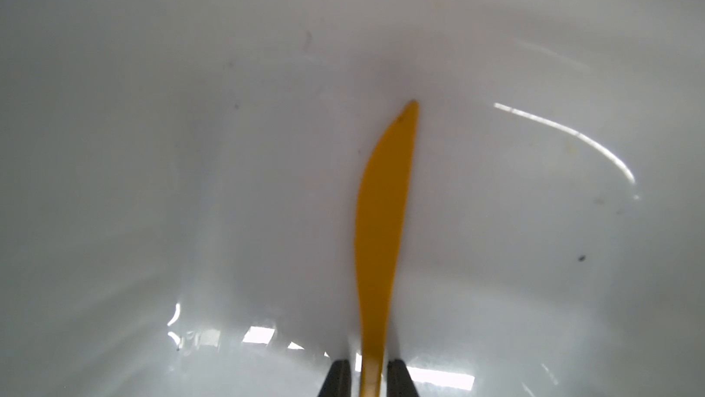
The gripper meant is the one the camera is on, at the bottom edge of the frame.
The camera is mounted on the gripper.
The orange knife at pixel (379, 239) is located 0.04 m from the end effector's fingertips.
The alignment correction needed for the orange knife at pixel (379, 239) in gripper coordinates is 0.01 m to the right and 0.04 m up.
